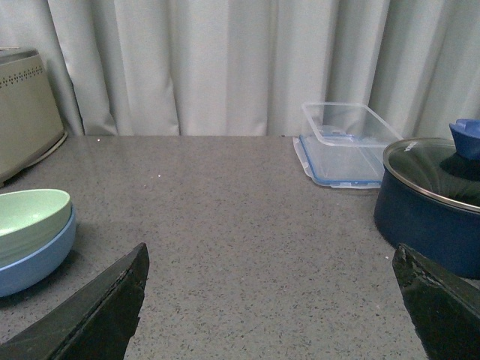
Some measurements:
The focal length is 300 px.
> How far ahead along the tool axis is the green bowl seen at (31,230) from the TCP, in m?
0.136 meters.
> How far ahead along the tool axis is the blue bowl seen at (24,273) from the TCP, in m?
0.119 meters.
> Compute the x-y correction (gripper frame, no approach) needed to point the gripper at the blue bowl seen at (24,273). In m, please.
Left 0.208 meters and down 0.139 meters.
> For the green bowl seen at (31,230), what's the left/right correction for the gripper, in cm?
Left 19.9 centimeters.
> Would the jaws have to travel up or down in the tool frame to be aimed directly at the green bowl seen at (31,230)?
Down.
